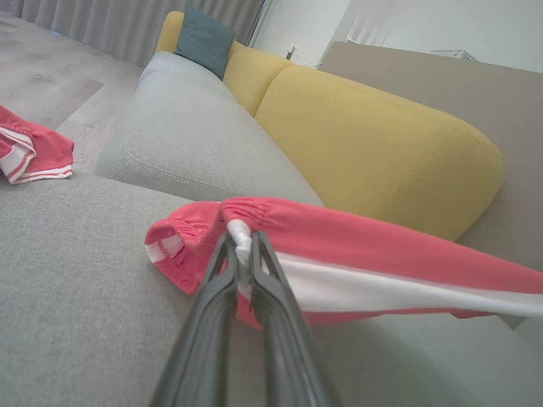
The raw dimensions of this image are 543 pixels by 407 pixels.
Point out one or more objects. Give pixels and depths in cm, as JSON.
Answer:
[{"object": "yellow back cushion", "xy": [378, 142], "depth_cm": 75.1}, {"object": "blue pillow", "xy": [205, 36], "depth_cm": 233.2}]

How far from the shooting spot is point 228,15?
3148mm

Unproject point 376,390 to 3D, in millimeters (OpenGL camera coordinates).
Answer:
(92, -163, -238)

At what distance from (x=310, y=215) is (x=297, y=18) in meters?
2.605

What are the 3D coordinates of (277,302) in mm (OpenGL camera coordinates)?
(2, -26, -72)

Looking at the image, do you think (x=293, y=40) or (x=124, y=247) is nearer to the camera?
(x=124, y=247)

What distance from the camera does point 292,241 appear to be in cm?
11.7

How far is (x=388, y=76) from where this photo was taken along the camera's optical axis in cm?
124.8

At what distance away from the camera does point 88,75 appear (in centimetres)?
191.2

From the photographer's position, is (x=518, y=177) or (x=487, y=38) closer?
(x=518, y=177)

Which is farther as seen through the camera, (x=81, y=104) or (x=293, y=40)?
(x=293, y=40)

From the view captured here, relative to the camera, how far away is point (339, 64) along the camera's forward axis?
1.606m

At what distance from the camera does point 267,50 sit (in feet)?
8.752

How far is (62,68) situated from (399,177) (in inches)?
88.16

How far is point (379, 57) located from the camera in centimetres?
132.8

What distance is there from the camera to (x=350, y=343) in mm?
272

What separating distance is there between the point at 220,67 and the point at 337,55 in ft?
4.037

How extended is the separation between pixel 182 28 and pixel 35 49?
1.129m
